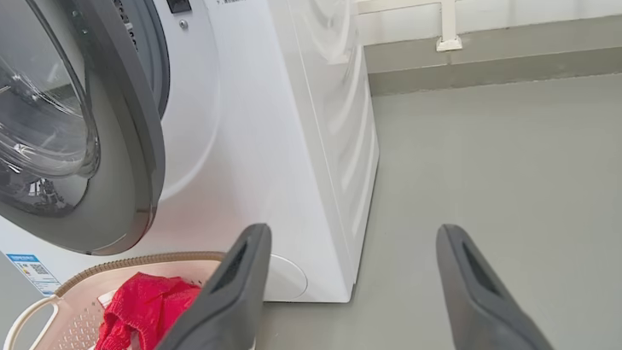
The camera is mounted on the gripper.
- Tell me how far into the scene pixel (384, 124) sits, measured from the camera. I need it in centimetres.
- around 121.7 cm
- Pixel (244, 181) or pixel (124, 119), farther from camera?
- pixel (244, 181)
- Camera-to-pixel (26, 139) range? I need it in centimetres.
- around 59.8 cm
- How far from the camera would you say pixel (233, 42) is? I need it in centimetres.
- around 46.1 cm
